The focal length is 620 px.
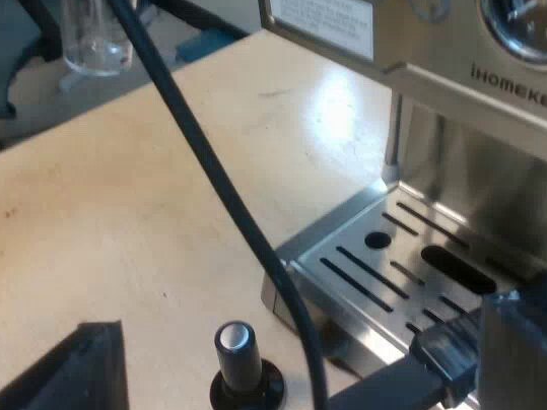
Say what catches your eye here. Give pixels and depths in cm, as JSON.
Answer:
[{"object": "drip tray", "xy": [363, 262], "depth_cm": 42.1}, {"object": "printed label", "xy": [320, 10], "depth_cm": 27.3}, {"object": "tamper", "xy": [247, 368], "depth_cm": 37.8}, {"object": "round pressure gauge", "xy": [541, 4], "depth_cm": 19.1}]

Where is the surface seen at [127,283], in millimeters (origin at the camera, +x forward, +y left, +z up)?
(504, 118, -64)

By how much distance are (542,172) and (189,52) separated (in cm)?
201.2

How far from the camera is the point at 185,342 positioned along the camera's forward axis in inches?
17.91

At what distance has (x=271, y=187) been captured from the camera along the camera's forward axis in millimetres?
575

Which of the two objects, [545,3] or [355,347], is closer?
[545,3]

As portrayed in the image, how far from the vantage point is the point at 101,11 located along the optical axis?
358 mm

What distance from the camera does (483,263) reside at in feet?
1.35

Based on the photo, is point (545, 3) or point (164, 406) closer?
point (545, 3)

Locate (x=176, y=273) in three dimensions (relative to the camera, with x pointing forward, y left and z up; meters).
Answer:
(0.506, 0.079, -0.056)

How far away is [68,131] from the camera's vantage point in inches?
26.67

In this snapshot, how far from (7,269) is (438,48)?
1.405 ft

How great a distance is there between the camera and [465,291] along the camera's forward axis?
1.296 feet

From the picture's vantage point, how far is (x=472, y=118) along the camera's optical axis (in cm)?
23.6

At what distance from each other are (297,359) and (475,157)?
183 millimetres

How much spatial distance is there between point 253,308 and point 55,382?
39.3cm

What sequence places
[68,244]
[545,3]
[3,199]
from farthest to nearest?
[3,199]
[68,244]
[545,3]

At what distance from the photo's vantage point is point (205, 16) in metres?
2.37
